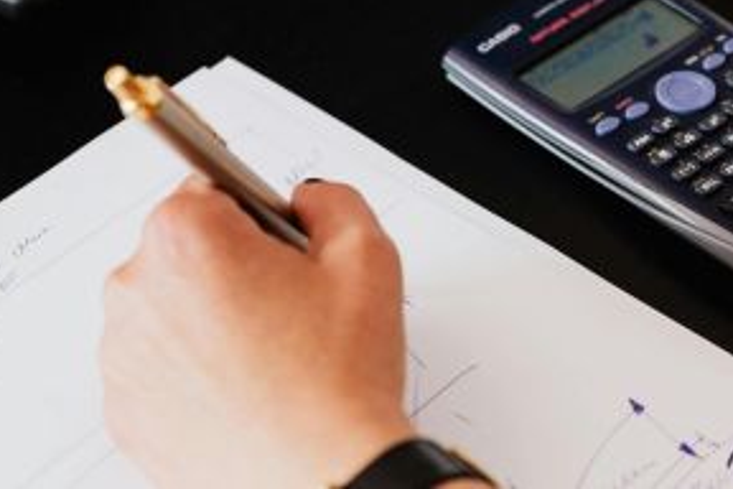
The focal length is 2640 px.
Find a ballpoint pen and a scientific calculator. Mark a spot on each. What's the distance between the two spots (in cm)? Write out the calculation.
Ballpoint pen: pixel (202, 148), depth ≈ 70.9 cm
Scientific calculator: pixel (719, 138), depth ≈ 82.1 cm
Gap in the image plane ≈ 14.7 cm
Depth gap = 82.1 - 70.9 = 11.2 cm
Straight-line distance = sqrt(gap in the image plane^2 + depth gap^2) = sqrt(14.7^2 + 11.2^2) = 18.5 cm
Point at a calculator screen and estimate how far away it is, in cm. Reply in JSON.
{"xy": [609, 52], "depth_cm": 85.4}
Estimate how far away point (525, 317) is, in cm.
78.4
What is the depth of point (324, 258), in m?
0.737
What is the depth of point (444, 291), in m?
0.787
